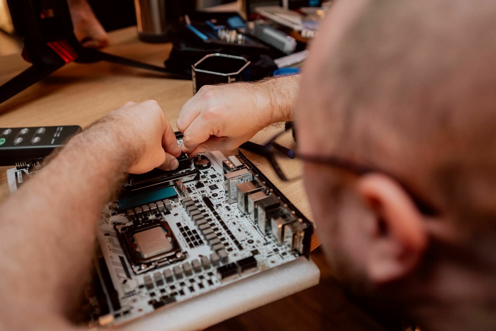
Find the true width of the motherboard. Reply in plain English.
roughly 23.0 cm
